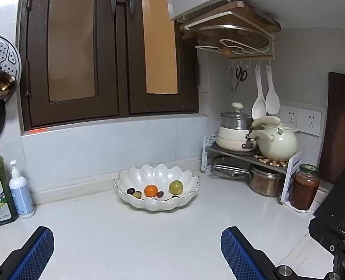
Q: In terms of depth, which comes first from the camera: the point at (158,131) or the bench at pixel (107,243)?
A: The bench at pixel (107,243)
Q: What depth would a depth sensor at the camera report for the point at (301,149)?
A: 28.1in
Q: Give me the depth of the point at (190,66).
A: 36.5in
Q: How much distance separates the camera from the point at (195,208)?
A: 24.1in
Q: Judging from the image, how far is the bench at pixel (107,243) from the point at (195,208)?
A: 11.7in
